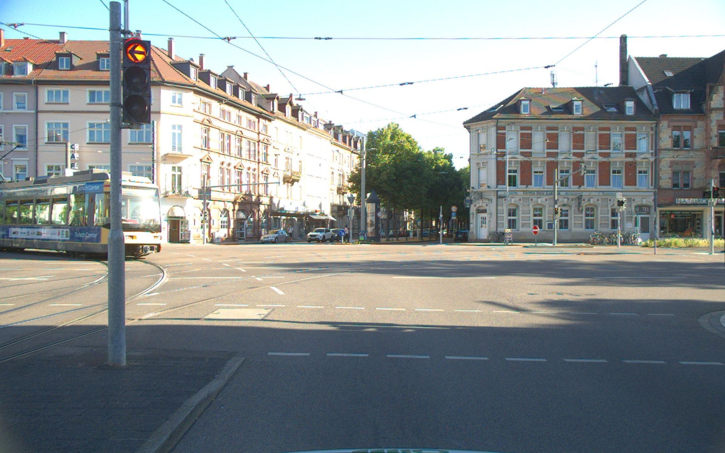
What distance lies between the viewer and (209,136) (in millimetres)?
62129

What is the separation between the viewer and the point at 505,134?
57.9 m

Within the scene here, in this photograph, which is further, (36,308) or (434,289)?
(434,289)

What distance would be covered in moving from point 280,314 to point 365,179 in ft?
194

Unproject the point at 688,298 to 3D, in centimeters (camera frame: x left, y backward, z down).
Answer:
(-675, -1288, 153)

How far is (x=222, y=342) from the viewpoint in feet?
24.6

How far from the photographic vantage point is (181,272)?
1818cm

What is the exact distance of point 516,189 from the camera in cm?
5766

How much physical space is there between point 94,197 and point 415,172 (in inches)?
1932

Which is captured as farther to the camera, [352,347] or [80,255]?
[80,255]

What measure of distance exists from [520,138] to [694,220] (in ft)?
61.4

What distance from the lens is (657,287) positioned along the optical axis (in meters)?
15.0

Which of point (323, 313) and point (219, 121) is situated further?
point (219, 121)

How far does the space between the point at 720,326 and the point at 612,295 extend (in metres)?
3.64

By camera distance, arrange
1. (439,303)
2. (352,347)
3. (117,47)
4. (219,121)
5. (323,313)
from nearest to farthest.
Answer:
1. (117,47)
2. (352,347)
3. (323,313)
4. (439,303)
5. (219,121)

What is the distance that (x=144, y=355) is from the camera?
674cm

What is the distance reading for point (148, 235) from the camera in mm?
23551

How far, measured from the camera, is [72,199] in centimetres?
2504

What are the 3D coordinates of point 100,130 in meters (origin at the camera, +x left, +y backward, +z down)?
(25.16, -57.25, -8.29)

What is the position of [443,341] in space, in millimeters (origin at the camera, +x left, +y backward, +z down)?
(-975, -7945, 1472)

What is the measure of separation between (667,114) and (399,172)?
2756 centimetres

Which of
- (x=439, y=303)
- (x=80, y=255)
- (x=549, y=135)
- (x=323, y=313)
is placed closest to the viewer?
(x=323, y=313)

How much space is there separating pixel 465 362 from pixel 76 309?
272 inches
